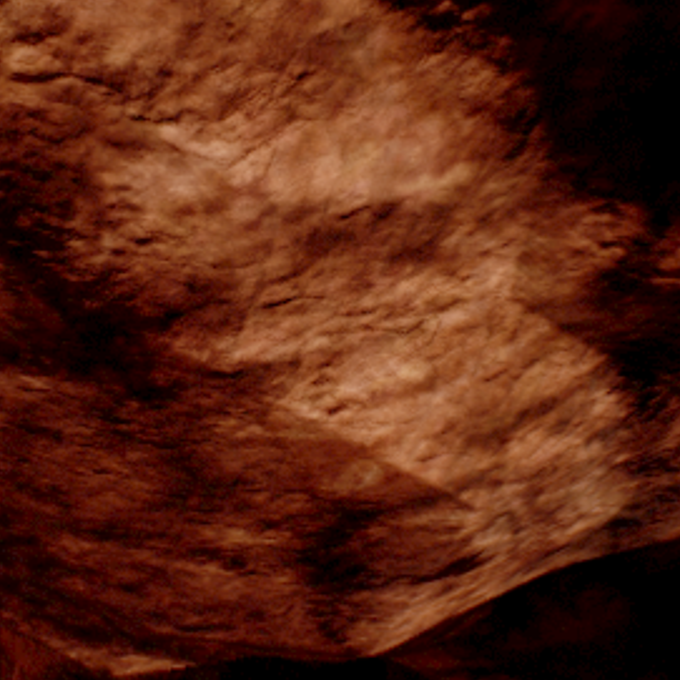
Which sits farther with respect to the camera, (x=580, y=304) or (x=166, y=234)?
(x=580, y=304)

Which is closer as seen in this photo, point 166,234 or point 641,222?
point 166,234

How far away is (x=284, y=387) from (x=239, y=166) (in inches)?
31.1

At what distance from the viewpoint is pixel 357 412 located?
2475mm

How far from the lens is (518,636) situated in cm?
490

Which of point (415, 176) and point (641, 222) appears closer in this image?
point (415, 176)

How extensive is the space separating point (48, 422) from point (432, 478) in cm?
126

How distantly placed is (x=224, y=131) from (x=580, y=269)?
114 cm

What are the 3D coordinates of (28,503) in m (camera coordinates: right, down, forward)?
(-1.16, 0.60, 2.91)

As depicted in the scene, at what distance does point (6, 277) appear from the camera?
189 cm

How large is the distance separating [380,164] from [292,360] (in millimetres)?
660

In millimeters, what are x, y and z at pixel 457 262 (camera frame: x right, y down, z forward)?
(306, -216, 2209)

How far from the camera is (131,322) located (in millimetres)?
2045

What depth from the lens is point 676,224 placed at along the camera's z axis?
2228 mm

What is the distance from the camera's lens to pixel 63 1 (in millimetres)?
1429

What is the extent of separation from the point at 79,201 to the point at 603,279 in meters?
1.46

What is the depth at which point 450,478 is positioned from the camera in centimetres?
277

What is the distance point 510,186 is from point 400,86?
0.47 meters

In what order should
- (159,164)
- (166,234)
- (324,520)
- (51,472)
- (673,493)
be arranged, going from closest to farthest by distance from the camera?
1. (159,164)
2. (166,234)
3. (51,472)
4. (324,520)
5. (673,493)

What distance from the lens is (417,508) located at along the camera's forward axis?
2896mm

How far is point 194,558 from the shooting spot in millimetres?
3176

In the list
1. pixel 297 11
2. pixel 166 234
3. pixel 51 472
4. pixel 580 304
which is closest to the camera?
pixel 297 11

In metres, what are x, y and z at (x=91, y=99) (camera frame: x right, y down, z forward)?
(-0.51, -0.50, 1.57)
